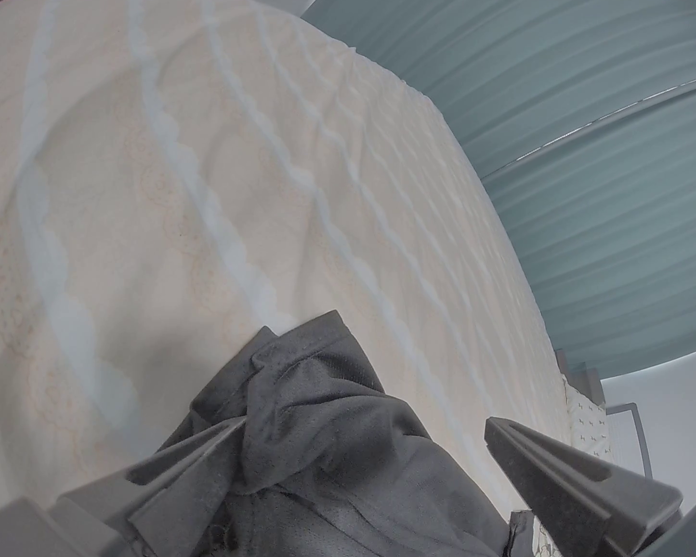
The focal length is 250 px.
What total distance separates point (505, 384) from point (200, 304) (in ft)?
1.35

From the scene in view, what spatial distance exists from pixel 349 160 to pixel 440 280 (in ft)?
0.53

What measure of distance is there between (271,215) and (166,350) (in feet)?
0.31

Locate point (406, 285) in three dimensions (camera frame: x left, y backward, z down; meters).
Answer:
(-0.052, -0.219, 0.005)

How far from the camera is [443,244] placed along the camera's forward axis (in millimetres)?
323

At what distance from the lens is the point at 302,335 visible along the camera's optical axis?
12.2 cm

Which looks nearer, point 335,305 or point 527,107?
point 335,305

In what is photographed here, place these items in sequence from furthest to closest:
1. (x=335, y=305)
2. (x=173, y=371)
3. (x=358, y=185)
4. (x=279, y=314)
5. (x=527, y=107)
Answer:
(x=527, y=107) → (x=358, y=185) → (x=335, y=305) → (x=279, y=314) → (x=173, y=371)

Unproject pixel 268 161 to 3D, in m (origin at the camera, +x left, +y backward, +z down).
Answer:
(0.056, -0.164, -0.082)

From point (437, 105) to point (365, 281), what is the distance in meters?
1.51

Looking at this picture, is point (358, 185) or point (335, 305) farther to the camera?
point (358, 185)

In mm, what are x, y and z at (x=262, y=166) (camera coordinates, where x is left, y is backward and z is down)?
(57, -158, -75)

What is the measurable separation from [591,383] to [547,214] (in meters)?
1.23

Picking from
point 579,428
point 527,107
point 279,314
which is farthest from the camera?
point 527,107

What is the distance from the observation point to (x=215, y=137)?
14.1 cm

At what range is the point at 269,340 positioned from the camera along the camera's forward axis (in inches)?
4.45

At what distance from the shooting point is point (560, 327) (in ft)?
4.26

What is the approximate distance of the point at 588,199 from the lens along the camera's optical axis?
0.95 m

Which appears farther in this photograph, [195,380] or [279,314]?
[279,314]

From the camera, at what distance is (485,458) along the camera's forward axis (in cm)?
21.4

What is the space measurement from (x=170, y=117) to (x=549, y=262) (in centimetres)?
166.8

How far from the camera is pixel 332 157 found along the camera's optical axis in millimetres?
220

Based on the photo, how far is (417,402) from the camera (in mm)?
171
